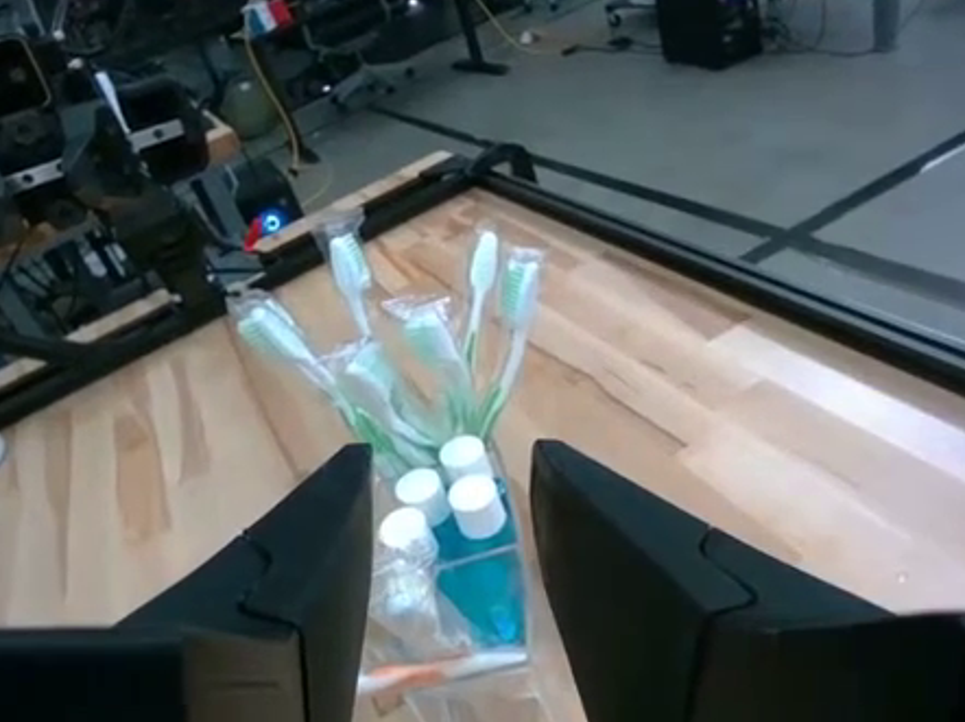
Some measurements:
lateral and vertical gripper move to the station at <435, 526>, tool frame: right 0.6 cm / down 13.4 cm
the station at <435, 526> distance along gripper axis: 18.7 cm
